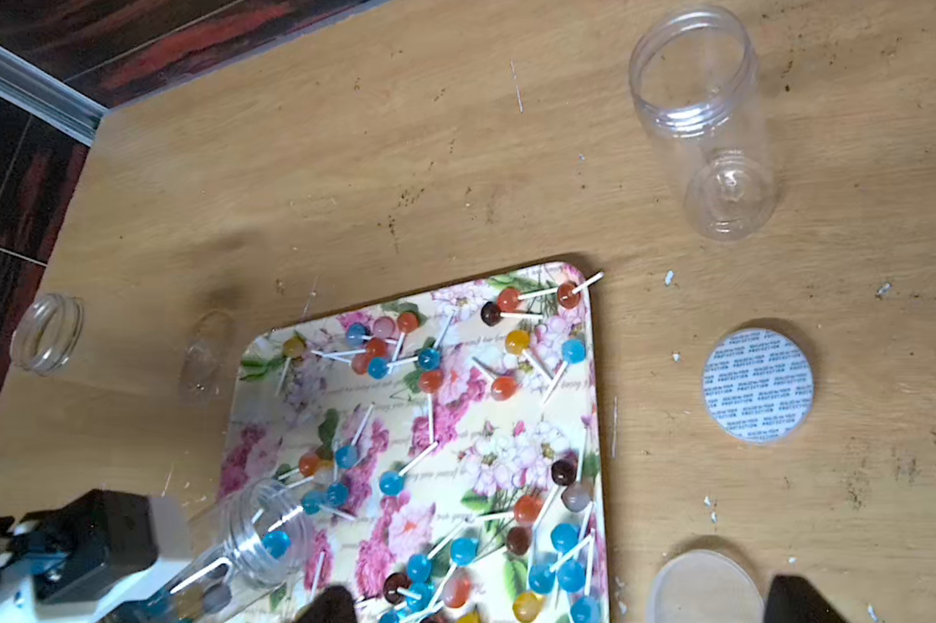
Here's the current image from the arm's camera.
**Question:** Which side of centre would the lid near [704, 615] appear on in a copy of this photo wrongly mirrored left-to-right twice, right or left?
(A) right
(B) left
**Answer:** A

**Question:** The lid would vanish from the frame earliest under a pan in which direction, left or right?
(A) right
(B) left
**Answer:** B

